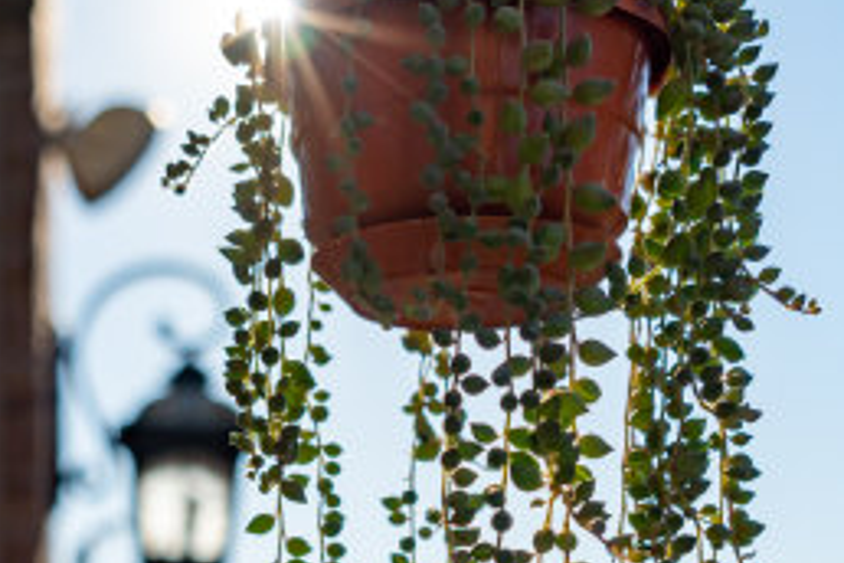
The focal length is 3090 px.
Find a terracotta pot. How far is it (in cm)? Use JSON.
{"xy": [413, 155], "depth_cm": 174.9}
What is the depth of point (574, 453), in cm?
168.0
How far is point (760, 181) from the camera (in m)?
1.746
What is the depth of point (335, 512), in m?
1.735
